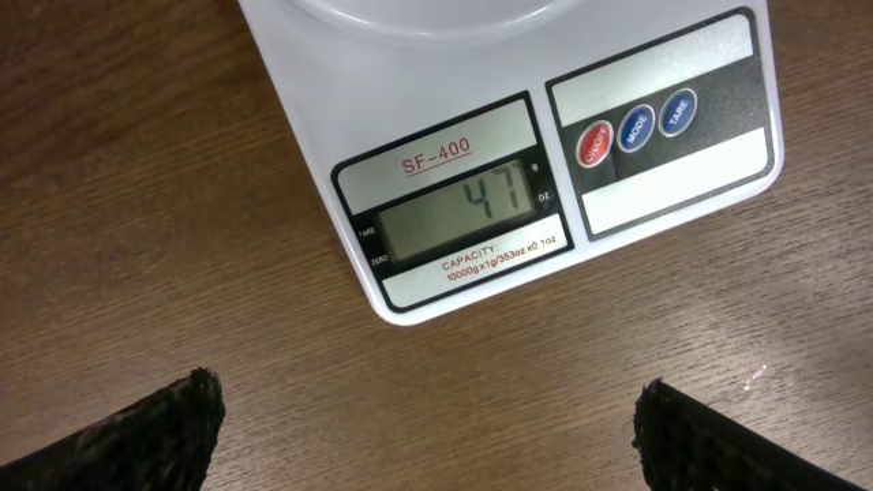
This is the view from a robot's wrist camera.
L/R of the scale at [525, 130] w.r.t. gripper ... right
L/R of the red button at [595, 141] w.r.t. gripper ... right
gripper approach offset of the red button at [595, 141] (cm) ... 7.7
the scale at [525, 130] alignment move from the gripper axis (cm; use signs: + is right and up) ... 3.0, 4.3
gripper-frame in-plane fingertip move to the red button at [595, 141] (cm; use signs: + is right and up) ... 5.3, 3.9
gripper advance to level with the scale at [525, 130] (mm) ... 76
